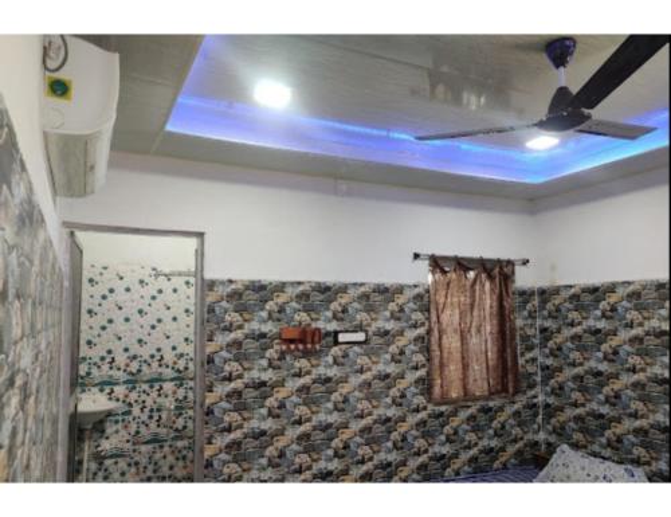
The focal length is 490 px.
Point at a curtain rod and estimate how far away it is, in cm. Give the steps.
Location: (467, 258)
Edge pixels: (412, 255), (530, 261)
Size in pixels = sqrt((530 - 412)**2 + (261 - 255)**2) = 118 px
Physical size ~ 73.9 cm
Depth = focal length * physical size / size in pixels = 490 * 73.9 / 118 = 306.9 cm
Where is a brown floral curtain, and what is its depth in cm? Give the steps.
Location: (471, 332)
Edge pixels: (471, 398), (473, 267)
Size in pixels = sqrt((473 - 471)**2 + (398 - 267)**2) = 131 px
Physical size ~ 82.7 cm
Depth = focal length * physical size / size in pixels = 490 * 82.7 / 131 = 309.3 cm
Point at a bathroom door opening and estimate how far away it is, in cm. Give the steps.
Location: (138, 355)
Edge pixels: (138, 481), (141, 231)
Size in pixels = sqrt((141 - 138)**2 + (481 - 231)**2) = 250 px
Physical size ~ 131.3 cm
Depth = focal length * physical size / size in pixels = 490 * 131.3 / 250 = 257.3 cm
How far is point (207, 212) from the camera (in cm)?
276.9
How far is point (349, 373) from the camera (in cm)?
308.2
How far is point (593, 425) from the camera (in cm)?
308.9
